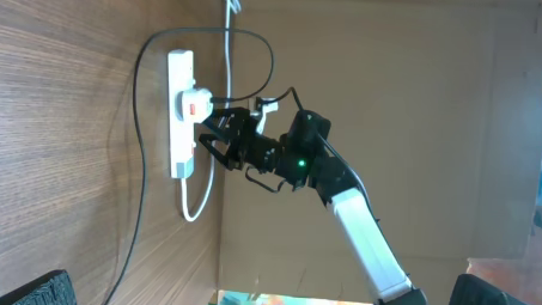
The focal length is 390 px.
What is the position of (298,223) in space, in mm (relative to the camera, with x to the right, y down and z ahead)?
(72, 187, 1028)

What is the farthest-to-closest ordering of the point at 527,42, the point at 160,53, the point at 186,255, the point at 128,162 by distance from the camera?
the point at 527,42 → the point at 186,255 → the point at 160,53 → the point at 128,162

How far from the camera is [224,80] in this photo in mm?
916

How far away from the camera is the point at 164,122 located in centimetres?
57.9

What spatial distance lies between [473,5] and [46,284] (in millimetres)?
1053

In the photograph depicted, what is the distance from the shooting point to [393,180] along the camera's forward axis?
3.231 feet

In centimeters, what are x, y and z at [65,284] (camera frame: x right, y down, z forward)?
(-4.9, 3.1, 9.1)

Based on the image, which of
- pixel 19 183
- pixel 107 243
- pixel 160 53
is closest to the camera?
pixel 19 183

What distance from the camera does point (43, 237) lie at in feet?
1.09

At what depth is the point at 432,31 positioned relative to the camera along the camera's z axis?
928 millimetres

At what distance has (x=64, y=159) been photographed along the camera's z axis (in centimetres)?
35.2

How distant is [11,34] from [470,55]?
0.94 meters

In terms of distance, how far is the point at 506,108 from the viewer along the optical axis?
93.9cm

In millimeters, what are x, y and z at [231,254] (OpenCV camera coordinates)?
(-108, 279, 1062)

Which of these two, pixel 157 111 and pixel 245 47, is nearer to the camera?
pixel 157 111

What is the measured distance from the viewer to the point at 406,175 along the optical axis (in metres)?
0.98

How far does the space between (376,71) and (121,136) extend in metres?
0.68

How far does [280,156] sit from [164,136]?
19.5 cm

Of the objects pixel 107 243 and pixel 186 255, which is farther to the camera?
pixel 186 255

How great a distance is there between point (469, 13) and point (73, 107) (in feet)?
2.97

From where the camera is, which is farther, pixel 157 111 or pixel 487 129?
pixel 487 129

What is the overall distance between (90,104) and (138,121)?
109 mm

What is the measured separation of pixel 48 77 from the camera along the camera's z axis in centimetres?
32.1
